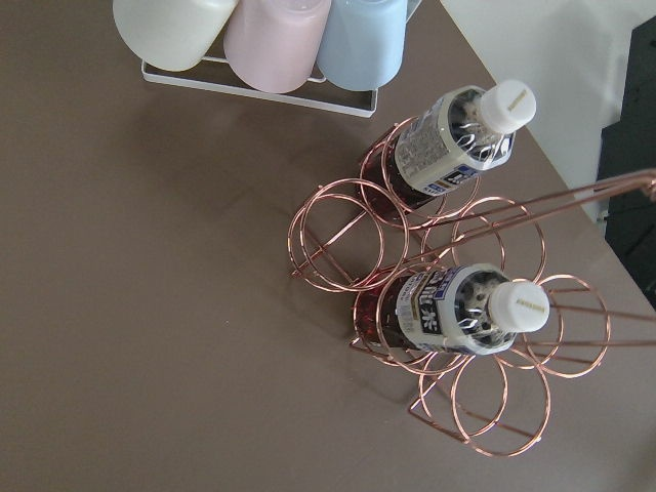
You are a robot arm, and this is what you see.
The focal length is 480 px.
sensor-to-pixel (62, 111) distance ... 426 mm
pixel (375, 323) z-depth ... 408 mm
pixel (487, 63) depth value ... 659 mm
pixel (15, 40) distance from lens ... 422 mm
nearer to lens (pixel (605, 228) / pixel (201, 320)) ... pixel (201, 320)
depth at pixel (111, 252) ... 425 mm
